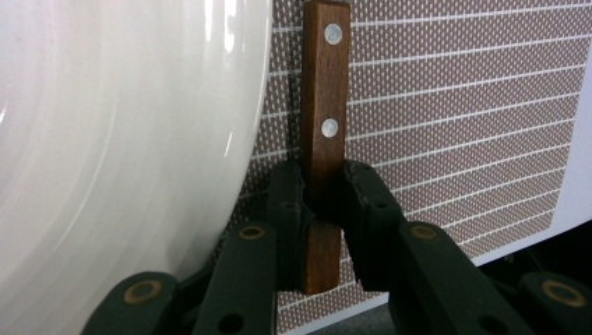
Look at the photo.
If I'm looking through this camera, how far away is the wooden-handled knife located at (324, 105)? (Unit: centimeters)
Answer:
Maybe 8.2 cm.
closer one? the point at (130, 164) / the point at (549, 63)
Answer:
The point at (130, 164), by the look of it.
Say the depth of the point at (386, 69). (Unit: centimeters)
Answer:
Approximately 10.9 cm.
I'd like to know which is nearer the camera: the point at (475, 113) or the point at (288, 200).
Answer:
It looks like the point at (288, 200) is nearer.
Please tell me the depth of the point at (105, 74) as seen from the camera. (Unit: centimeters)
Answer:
6.0 cm.
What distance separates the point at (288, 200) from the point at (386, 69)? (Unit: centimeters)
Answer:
Roughly 6.5 cm in a straight line.
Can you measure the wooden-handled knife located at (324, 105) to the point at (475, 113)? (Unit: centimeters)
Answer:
Somewhere around 8.3 cm.
